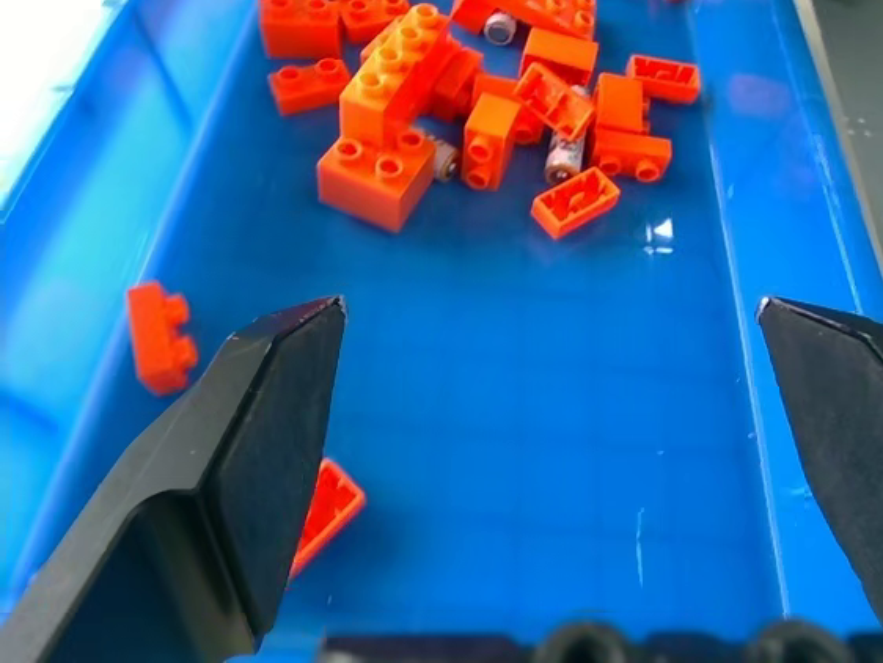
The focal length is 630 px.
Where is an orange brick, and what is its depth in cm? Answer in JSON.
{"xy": [374, 184], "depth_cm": 20.1}
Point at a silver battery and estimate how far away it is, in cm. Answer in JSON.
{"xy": [500, 25], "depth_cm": 26.9}
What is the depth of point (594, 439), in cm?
19.0
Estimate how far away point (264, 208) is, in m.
0.22
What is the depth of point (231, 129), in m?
0.23
